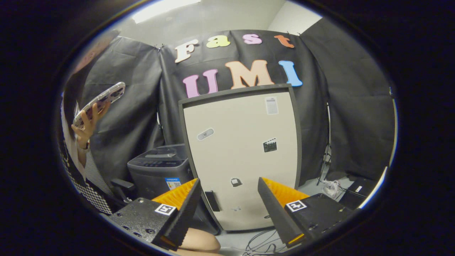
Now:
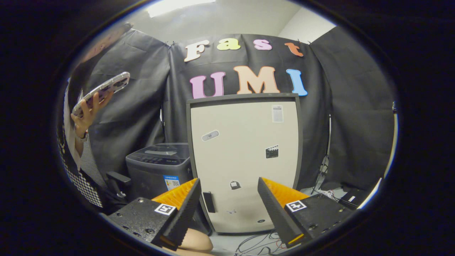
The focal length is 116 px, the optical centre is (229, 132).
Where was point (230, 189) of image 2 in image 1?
[231, 186]
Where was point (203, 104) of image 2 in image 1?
[195, 103]
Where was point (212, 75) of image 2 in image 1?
[204, 73]
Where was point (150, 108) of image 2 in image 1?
[146, 113]
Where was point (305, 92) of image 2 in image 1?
[299, 82]
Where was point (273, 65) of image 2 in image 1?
[265, 58]
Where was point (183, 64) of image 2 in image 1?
[174, 65]
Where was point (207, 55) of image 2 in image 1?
[198, 54]
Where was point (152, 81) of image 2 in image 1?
[145, 85]
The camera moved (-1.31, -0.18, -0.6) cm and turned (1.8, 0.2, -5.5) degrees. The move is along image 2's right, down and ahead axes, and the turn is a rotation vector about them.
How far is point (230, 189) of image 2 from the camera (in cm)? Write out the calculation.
Same point in image 1: (231, 186)
Lens distortion: too large to triangulate
Depth by eye ≈ 29.5 cm
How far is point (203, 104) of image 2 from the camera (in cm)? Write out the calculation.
Same point in image 1: (195, 103)
Lens distortion: too large to triangulate
Depth by eye ≈ 29.0 cm
